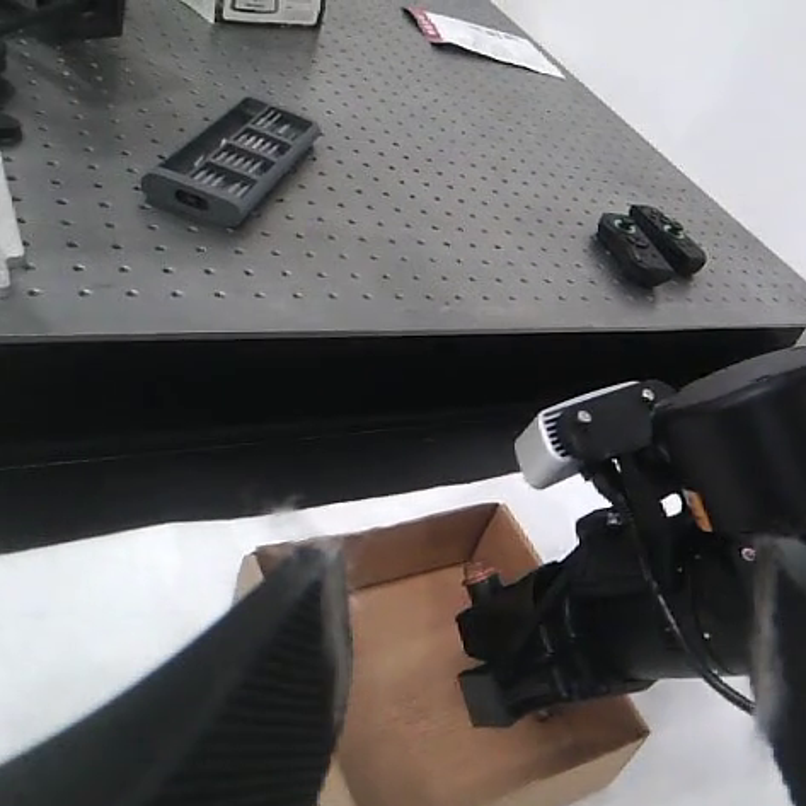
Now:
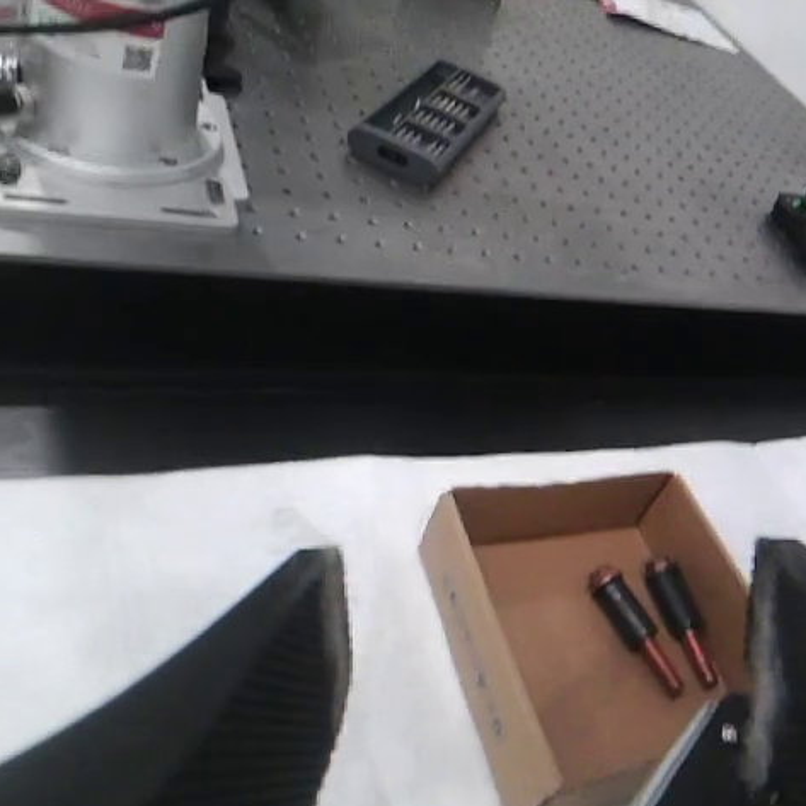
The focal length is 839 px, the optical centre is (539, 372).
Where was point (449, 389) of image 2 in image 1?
[267, 437]
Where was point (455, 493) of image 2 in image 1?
[259, 552]
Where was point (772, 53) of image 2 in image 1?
[598, 77]
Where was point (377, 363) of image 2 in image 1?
[185, 418]
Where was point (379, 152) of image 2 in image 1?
[176, 196]
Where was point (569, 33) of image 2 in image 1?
[392, 63]
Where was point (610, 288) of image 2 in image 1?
[432, 321]
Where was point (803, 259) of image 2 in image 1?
[627, 277]
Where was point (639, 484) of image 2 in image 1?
[464, 519]
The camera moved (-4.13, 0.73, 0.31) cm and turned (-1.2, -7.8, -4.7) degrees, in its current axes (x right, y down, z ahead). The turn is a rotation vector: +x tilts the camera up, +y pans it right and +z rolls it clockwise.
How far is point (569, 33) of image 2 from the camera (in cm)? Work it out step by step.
In image 1: (392, 63)
Lens distortion: small
With the camera's turn undone = (392, 63) rotated by (1.2, 7.8, 4.7) degrees = (533, 41)
Shift in x = 533 − 569 = -36 px
Pixels from centre = 533 − 539 = -6 px
Depth = (focal length × move right − pixels from centre × move ahead) / shift = (839 × (-4.13) − (-6) × 0.31) / (-36) = (-3465.07 − (-1.86)) / (-36) = -3463.21 / (-36) = 96.2 cm
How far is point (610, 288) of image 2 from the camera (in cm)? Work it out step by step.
In image 1: (432, 321)
Lens distortion: small
With the camera's turn undone = (432, 321) rotated by (1.2, 7.8, 4.7) degrees = (552, 300)
Shift in x = 552 − 610 = -58 px
Pixels from centre = 552 − 539 = 13 px
Depth = (focal length × move right − pixels from centre × move ahead) / shift = (839 × (-4.13) − 13 × 0.31) / (-58) = (-3465.07 − 4.03) / (-58) = -3469.1 / (-58) = 59.8 cm
